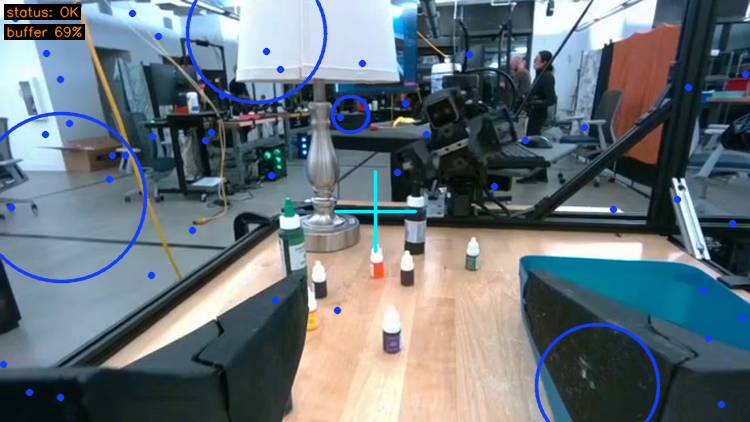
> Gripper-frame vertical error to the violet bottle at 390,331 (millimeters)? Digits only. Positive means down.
+186
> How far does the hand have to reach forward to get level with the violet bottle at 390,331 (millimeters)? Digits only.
224
